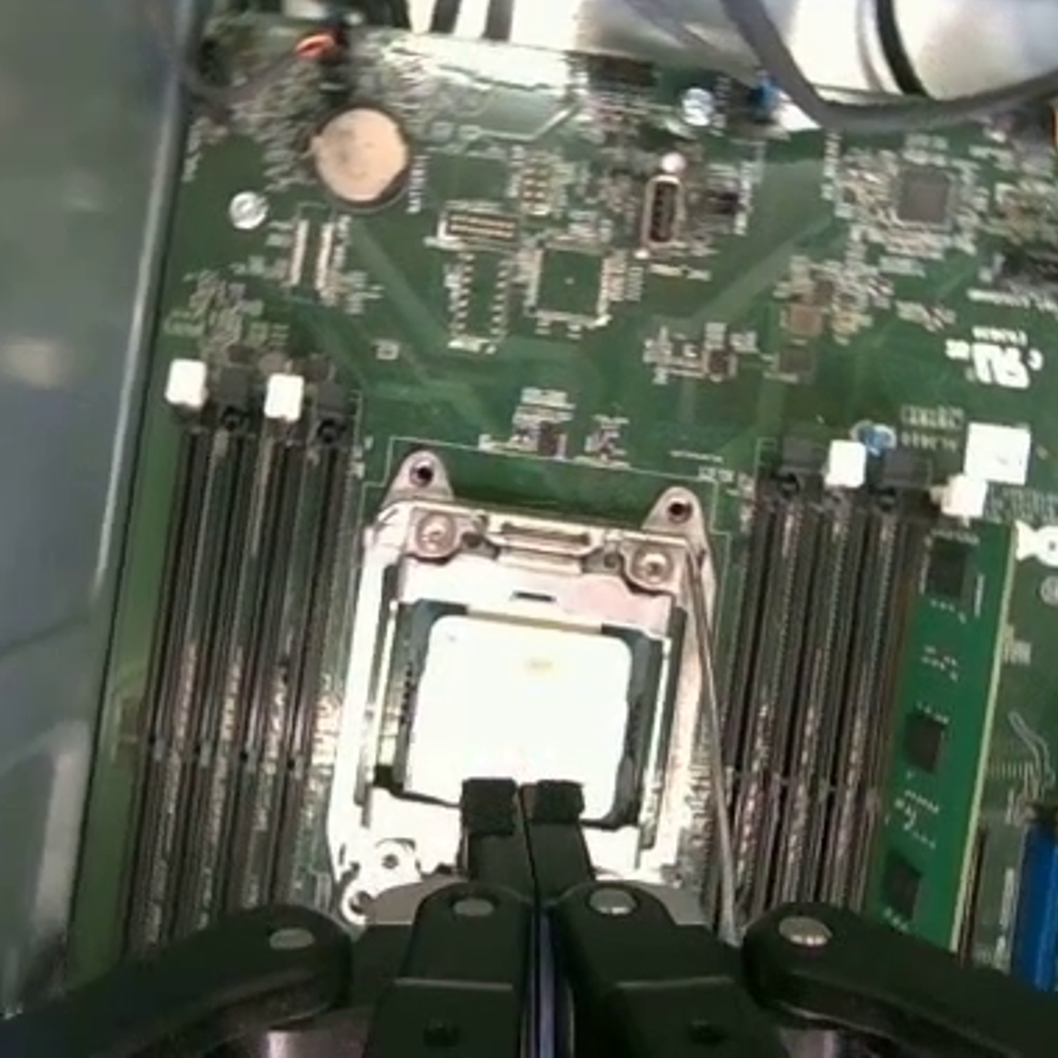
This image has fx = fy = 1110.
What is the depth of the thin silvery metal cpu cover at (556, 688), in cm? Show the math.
True size ≈ 7.9 cm
Endpoints: (346, 682), (714, 693)
Apparent size = √((714 - 346)² + (693 - 682)²) = 368 px
Distance = focal length · true size / apparent size = 1110 · 7.9 / 368 = 23.8 cm
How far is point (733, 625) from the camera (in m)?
0.236
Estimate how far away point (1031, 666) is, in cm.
23.6
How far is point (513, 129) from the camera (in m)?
0.243
